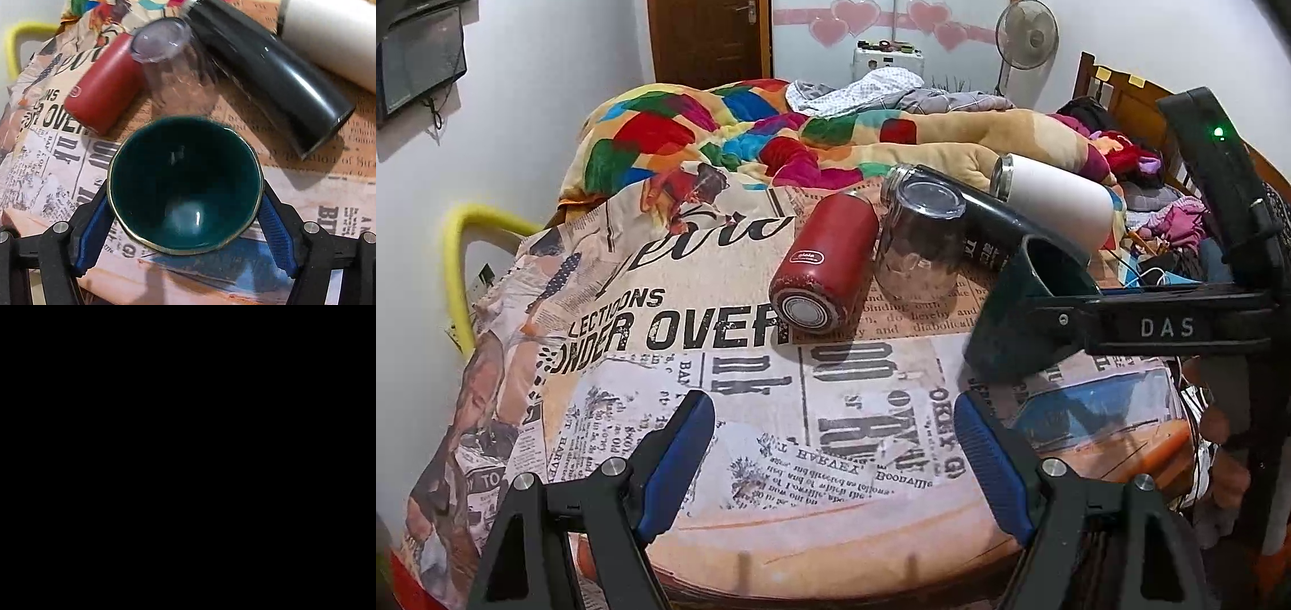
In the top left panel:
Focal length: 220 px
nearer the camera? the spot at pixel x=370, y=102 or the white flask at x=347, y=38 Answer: white flask at x=347, y=38
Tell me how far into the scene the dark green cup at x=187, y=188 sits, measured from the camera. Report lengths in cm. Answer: 13.7
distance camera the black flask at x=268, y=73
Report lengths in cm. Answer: 14.8
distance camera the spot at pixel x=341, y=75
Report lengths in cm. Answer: 16.8
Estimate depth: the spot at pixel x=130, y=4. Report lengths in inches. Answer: 16.1
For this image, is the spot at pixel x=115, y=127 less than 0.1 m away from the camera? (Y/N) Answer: N
